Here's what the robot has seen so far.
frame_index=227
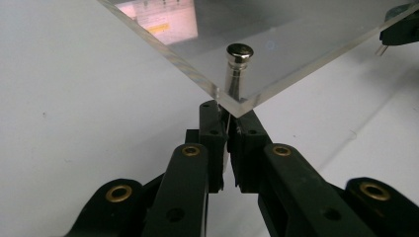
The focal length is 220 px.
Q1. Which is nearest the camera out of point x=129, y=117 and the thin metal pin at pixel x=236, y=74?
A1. The thin metal pin at pixel x=236, y=74

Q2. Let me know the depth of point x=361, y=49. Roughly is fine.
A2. Roughly 25 centimeters

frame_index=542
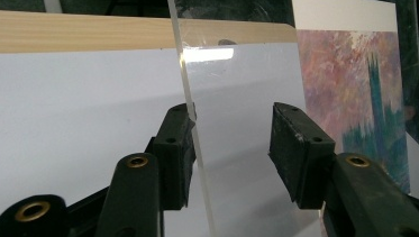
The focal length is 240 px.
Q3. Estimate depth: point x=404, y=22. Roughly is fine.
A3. Roughly 20 centimeters

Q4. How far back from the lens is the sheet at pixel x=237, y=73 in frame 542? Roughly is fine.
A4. Roughly 12 centimeters

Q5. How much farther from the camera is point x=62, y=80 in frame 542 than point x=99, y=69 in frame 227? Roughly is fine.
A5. 11 centimeters

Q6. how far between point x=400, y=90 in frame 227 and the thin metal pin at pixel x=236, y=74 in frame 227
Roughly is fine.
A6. Roughly 24 centimeters

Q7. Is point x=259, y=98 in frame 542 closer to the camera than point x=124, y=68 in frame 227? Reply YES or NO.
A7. YES

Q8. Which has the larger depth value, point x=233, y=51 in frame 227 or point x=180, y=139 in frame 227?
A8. Point x=180, y=139 in frame 227

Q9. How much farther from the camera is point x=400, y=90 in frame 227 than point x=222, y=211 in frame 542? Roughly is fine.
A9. 12 centimeters

